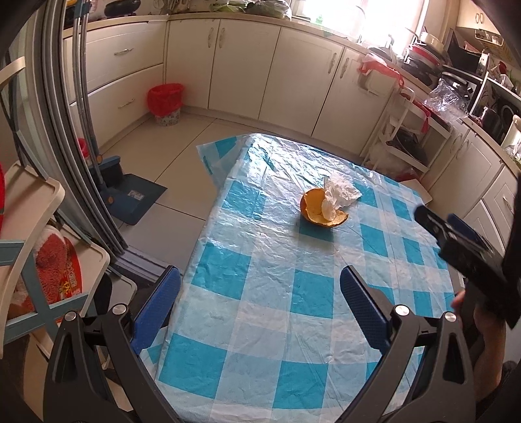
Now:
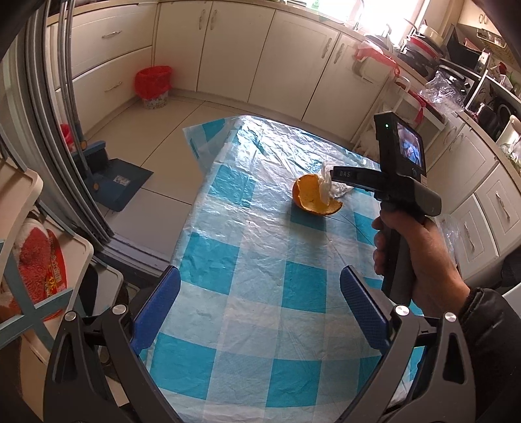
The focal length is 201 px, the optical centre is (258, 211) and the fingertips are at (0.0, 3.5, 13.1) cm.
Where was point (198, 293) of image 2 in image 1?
[211, 297]
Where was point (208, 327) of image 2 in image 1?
[221, 328]
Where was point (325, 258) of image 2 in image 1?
[332, 267]
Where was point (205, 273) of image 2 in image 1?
[219, 279]
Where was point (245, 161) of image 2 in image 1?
[256, 177]
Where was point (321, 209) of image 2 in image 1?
[328, 221]
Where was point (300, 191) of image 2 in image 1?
[307, 205]
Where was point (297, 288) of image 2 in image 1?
[305, 295]
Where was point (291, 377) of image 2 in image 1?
[298, 379]
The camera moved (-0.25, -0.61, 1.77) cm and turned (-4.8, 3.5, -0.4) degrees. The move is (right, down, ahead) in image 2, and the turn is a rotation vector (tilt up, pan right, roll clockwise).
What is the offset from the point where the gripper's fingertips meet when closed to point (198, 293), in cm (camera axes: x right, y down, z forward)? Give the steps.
Match in image 1: (211, 297)
Lens distortion: small
Without the rotation = (211, 297) rotated by (4.8, -3.5, 0.4) degrees = (199, 279)
Shift in y = 279 - 293 = -14 px
Pixels from centre = 279 - 211 = 68 px
Depth = (focal length · move down - pixels from centre · move ahead) / shift = (201 · (-0.61) - 68 · 1.77) / (-14) = (-122.61 - 120.36) / (-14) = -242.97 / (-14) = 17.4 cm
Right of the camera ≈ -5.7 cm
Down from the camera ≈ 7.8 cm
From the fingertips = (right, down, depth) - fingertips = (-5.7, 7.8, 17.4) - (0.0, 3.5, 13.1) = (-5.7, 4.3, 4.3) cm
Between the fingers? no
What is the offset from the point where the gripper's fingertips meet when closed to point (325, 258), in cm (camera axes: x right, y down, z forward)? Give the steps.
Match in image 1: (332, 267)
Lens distortion: small
Without the rotation = (332, 267) rotated by (4.8, -3.5, 0.4) degrees = (317, 249)
Shift in y = 249 - 258 = -9 px, too small to triangulate
Depth ≈ 24.1 cm
Right of the camera ≈ 8.5 cm
Down from the camera ≈ 6.0 cm
From the fingertips = (right, down, depth) - fingertips = (8.5, 6.0, 24.1) - (0.0, 3.5, 13.1) = (8.5, 2.5, 11.0) cm
Between the fingers? no
